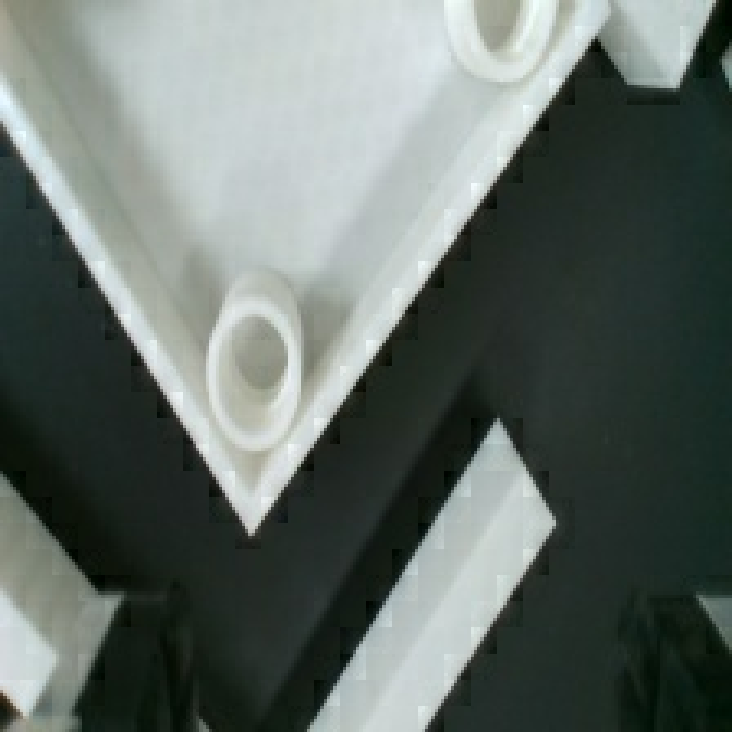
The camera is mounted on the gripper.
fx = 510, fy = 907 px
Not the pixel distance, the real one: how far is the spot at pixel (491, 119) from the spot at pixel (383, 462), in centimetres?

9.2 centimetres

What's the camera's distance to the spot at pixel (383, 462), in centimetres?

22.6 centimetres

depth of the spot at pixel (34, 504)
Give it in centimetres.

21.0 centimetres

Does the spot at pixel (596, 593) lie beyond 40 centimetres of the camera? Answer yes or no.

no

